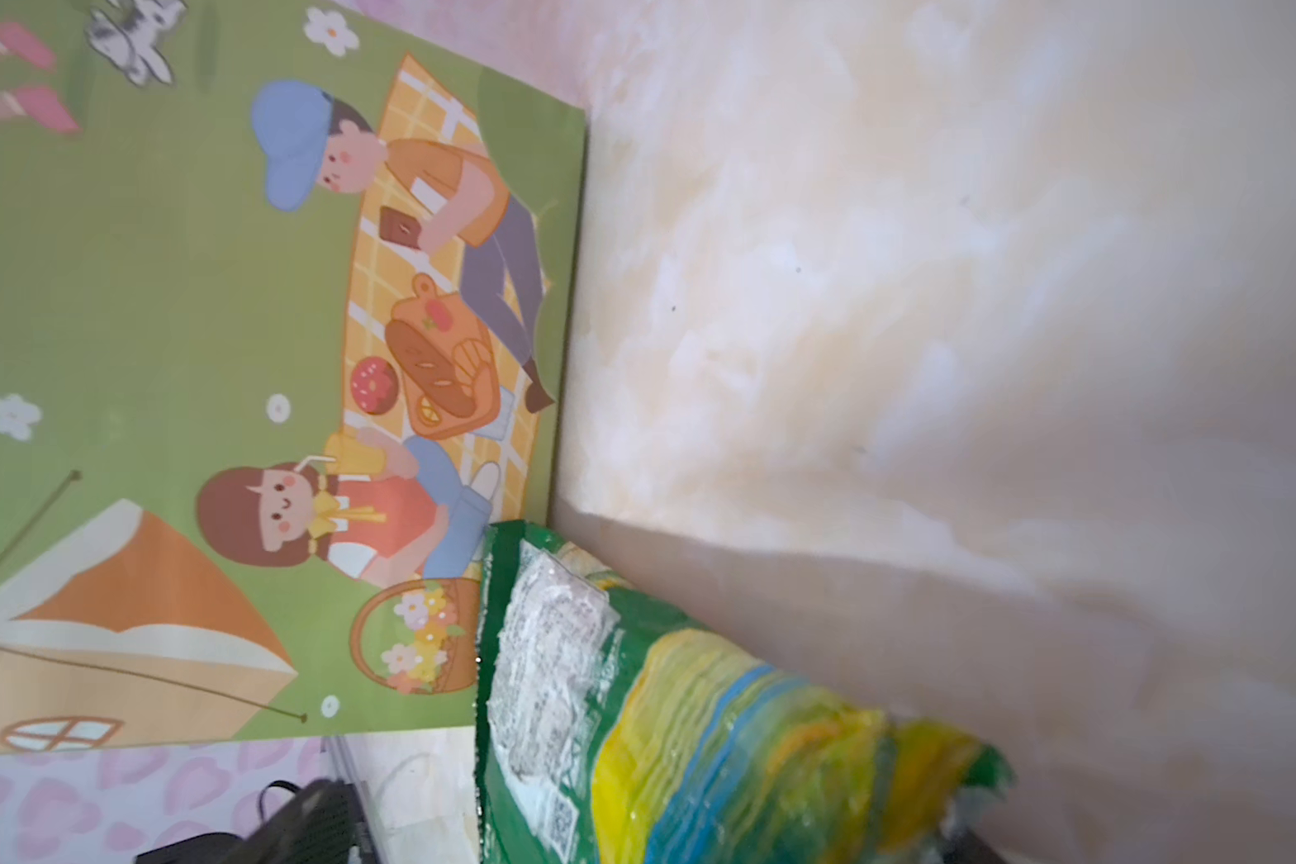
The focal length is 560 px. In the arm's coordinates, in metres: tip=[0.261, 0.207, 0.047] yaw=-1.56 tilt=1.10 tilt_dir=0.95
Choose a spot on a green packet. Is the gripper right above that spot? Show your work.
Green packet: at (676, 769)
Going straight down, the gripper lands at: (624, 804)
Offset right in the image ≈ 0.011 m
Offset up in the image ≈ 0.009 m
Image right, in the arm's axes = (cos(yaw), sin(yaw)) = (cos(-1.56), sin(-1.56)) = (0.011, -1.000)
Image up, in the arm's axes = (-sin(yaw), cos(yaw)) = (1.000, 0.011)
Move = offset right × image right + offset up × image up = 0.011 × (0.011, -1.000) + 0.009 × (1.000, 0.011) = (0.009, -0.011) m
Target = tip + move = (0.261, 0.207) + (0.009, -0.011) = (0.270, 0.196) m
Length of the move = √(0.009² + (-0.011)²) = 0.014 m
Lined up (within 0.02 m)? 0.014 < 0.02, so yes
